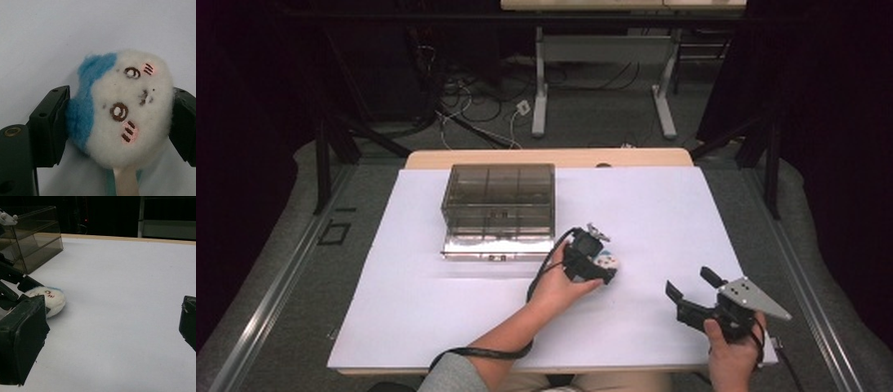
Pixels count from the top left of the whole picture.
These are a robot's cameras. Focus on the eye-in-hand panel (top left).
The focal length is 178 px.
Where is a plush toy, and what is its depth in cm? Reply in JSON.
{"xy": [122, 108], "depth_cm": 7.9}
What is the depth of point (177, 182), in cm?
10.2
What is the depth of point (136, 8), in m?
0.15
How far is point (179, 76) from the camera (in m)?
0.13
